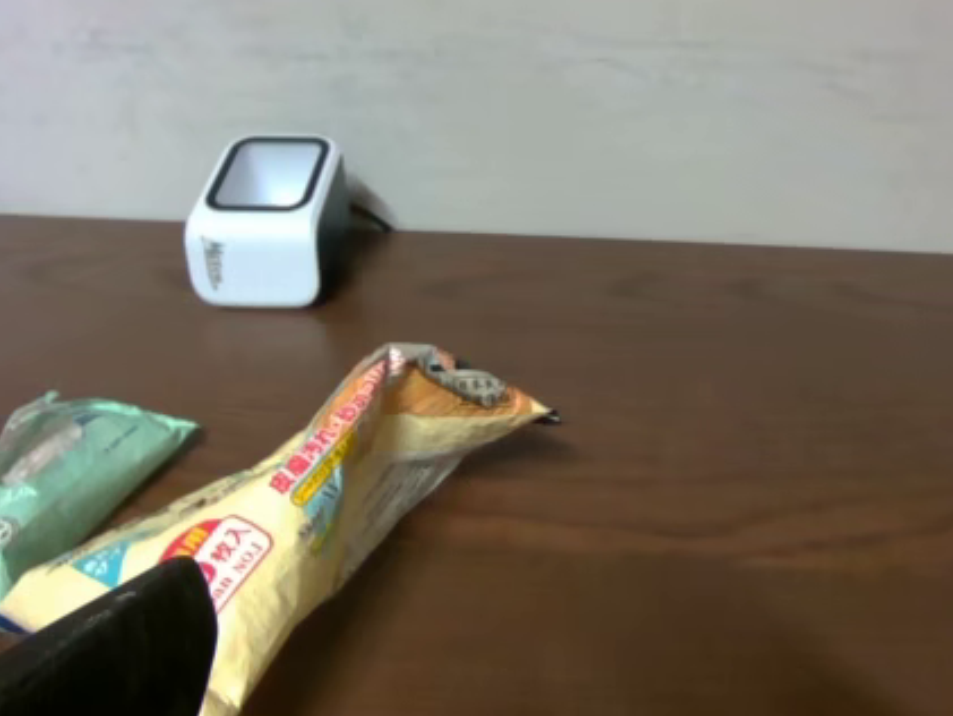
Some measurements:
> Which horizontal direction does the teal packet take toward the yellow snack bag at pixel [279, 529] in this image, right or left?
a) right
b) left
a)
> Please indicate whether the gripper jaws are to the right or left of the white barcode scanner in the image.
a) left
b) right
b)
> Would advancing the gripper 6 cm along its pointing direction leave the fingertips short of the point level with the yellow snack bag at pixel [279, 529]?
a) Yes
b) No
a)
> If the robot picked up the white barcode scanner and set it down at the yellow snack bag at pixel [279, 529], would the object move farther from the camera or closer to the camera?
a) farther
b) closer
b)
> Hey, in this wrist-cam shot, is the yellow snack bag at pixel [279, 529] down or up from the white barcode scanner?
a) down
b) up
a)
